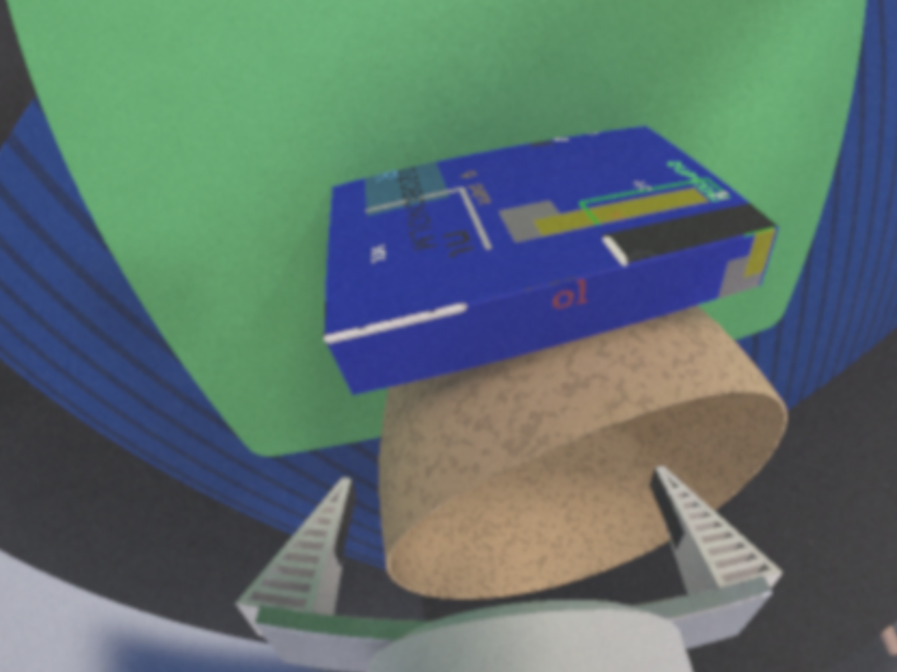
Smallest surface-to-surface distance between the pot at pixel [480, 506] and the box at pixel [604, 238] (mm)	5
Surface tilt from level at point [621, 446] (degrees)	77
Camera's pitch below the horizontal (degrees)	45
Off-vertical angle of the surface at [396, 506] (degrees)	1
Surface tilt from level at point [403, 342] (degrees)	0
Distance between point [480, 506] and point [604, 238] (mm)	248
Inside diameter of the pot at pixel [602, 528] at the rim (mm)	224
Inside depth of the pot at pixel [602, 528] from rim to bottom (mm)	139
